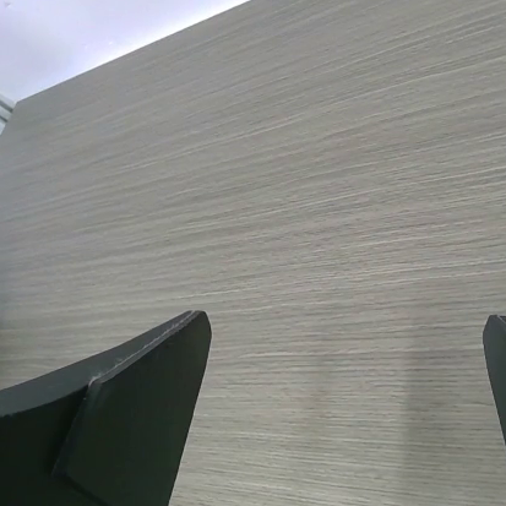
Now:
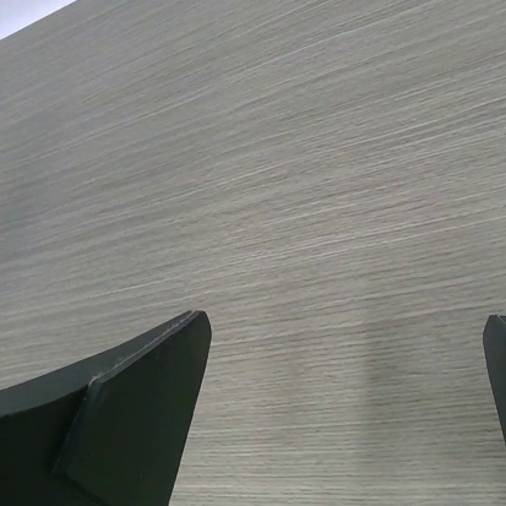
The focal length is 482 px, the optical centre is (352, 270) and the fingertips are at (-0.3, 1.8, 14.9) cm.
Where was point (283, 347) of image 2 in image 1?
[352, 364]
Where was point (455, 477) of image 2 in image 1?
out of view
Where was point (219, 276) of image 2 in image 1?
[297, 291]
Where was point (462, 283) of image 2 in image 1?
out of view
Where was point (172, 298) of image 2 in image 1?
[250, 307]
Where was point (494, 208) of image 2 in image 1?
out of view
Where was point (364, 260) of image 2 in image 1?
[437, 290]
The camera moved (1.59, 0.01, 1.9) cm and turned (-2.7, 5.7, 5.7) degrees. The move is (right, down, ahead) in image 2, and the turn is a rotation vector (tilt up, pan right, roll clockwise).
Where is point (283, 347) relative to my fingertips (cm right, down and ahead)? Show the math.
Match in image 1: (352, 364)
Lens distortion: small
Corrected for the turn = (352, 364) rotated by (2.7, -5.7, -5.7) degrees = (312, 343)
Shift in x = 312 - 283 = 29 px
Pixels from centre = 312 - 352 = -40 px
Depth = (focal length * move right - pixels from centre * move ahead) / shift = (482 * 1.59 - (-40) * 1.9) / 29 = (766.38 - (-76)) / 29 = 842.38 / 29 = 29.0 cm
Right of the camera = (x - centre x) * depth / focal length = (283 - 352) * 29.0 / 482 = -4.2 cm
Down from the camera = (y - centre y) * depth / focal length = (347 - 270) * 29.0 / 482 = 4.6 cm
Offset = (right, down, depth) - fingertips = (-4.2, 4.6, 29.0) - (-0.3, 1.8, 14.9) = (-3.9, 2.8, 14.1) cm
Would closing now pinch that exact spot? no
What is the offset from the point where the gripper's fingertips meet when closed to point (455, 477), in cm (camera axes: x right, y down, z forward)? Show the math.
Match in image 1: out of view, so can't triangulate
Depth ~ 22.1 cm
Right of the camera = (x - centre x) * depth / focal length = (455 - 352) * 22.1 / 482 = 4.7 cm
Down from the camera = (y - centre y) * depth / focal length = (477 - 270) * 22.1 / 482 = 9.5 cm
Offset = (right, down, depth) - fingertips = (4.7, 9.5, 22.1) - (-0.3, 1.8, 14.9) = (5.0, 7.7, 7.2) cm
Would closing now pinch that exact spot? no
